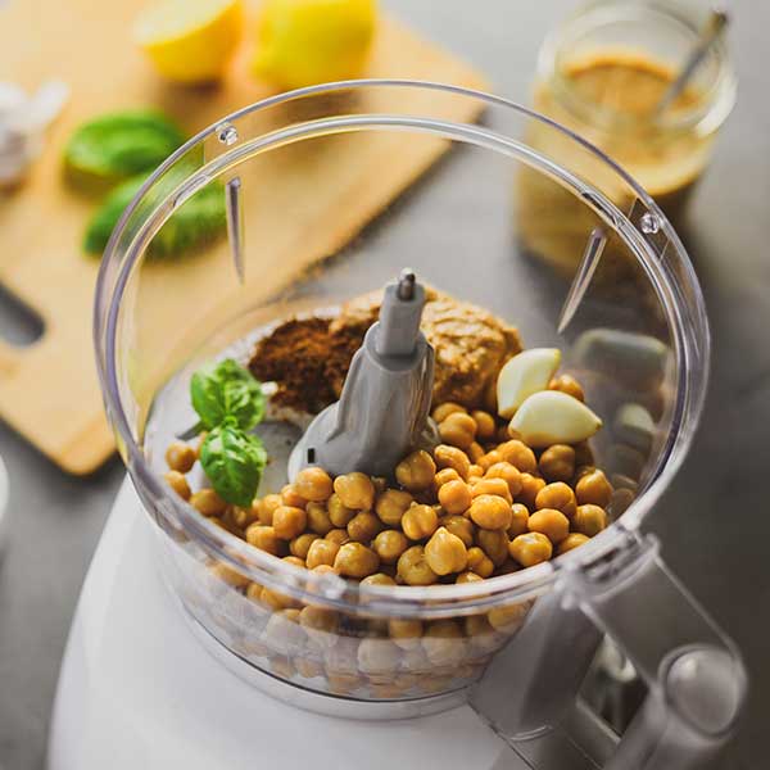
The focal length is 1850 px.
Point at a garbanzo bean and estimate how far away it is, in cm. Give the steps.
Pixel: (445, 553)
Opposite edges: (434, 533), (457, 571)
Span in pixels = sqrt((457 - 434)^2 + (571 - 533)^2) = 44 px
Physical span ≈ 1.3 cm
Distance = focal length * physical span / span in pixels = 1850 * 1.3 / 44 = 54.7 cm
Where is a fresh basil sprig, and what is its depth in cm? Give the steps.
Pixel: (230, 429)
Opposite edges: (222, 361), (241, 506)
Span in pixels = sqrt((241 - 222)^2 + (506 - 361)^2) = 146 px
Physical span ≈ 4.5 cm
Distance = focal length * physical span / span in pixels = 1850 * 4.5 / 146 = 57.0 cm
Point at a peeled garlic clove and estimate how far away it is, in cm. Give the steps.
Pixel: (553, 420)
Opposite edges: (511, 420), (601, 421)
Span in pixels = sqrt((601 - 511)^2 + (421 - 420)^2) = 90 px
Physical span ≈ 2.8 cm
Distance = focal length * physical span / span in pixels = 1850 * 2.8 / 90 = 57.6 cm
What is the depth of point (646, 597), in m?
0.462
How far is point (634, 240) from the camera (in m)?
0.578
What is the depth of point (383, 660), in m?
0.522
